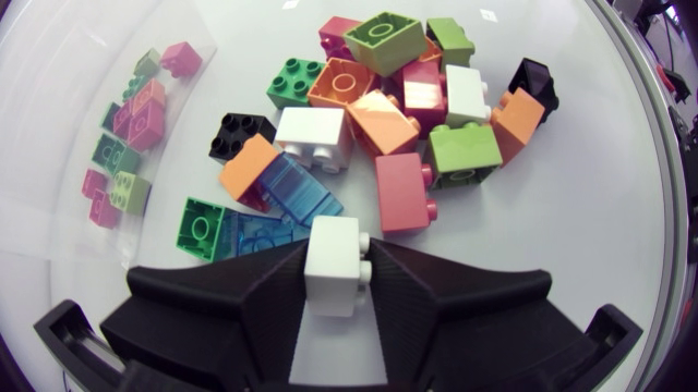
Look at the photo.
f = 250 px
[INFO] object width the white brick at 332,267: 2.0 centimetres
